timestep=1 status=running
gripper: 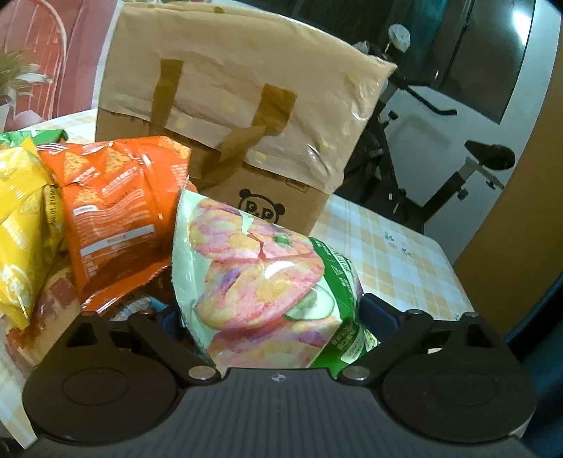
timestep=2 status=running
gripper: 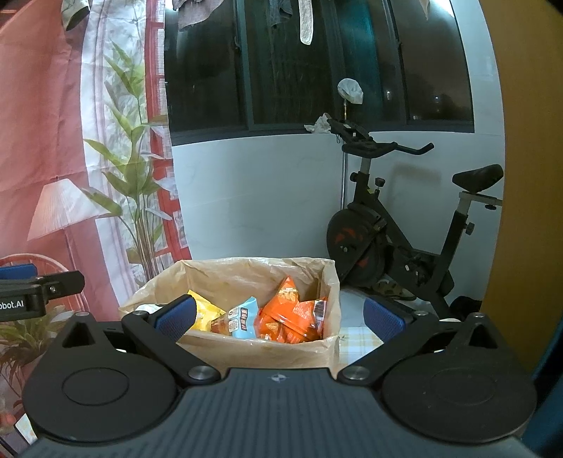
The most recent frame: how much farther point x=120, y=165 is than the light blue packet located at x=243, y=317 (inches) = 13
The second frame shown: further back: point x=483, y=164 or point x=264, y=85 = point x=264, y=85
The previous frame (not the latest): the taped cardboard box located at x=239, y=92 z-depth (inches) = 8
